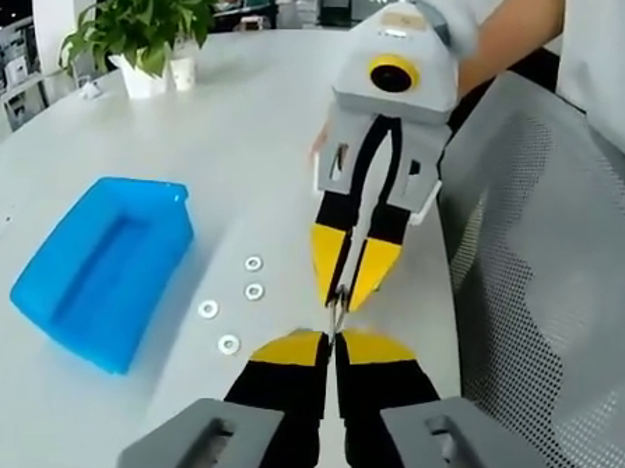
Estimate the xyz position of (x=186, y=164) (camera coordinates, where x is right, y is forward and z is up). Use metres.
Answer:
(-0.169, 0.359, 0.089)

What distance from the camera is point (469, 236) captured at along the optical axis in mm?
267

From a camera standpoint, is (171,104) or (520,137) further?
(171,104)

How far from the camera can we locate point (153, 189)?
24.4 cm

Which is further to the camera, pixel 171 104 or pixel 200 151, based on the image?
pixel 171 104

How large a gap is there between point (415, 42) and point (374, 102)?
2.01 inches

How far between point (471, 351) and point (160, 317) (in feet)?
0.82

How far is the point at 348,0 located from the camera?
413.2 cm

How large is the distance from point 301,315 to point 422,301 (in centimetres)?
9.5

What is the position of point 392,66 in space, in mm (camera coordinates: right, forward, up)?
(39, 124, 82)

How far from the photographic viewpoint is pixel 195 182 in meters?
0.33

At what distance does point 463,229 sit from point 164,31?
0.65m

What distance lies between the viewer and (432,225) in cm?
27.7

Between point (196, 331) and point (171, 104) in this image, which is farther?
point (171, 104)

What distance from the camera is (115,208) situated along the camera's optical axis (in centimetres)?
26.8

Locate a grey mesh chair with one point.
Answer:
(576, 282)

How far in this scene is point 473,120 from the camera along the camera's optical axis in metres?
0.29

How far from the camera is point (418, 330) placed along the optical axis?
20.0cm
